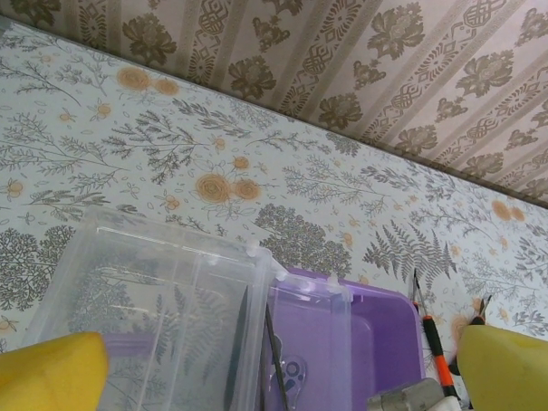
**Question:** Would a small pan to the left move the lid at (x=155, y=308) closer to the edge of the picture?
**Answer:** No

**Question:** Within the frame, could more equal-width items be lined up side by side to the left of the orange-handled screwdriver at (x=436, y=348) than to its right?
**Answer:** Yes

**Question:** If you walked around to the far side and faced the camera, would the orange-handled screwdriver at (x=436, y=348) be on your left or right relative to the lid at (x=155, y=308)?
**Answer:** Left

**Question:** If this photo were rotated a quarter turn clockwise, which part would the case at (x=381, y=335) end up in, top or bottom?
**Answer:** Bottom

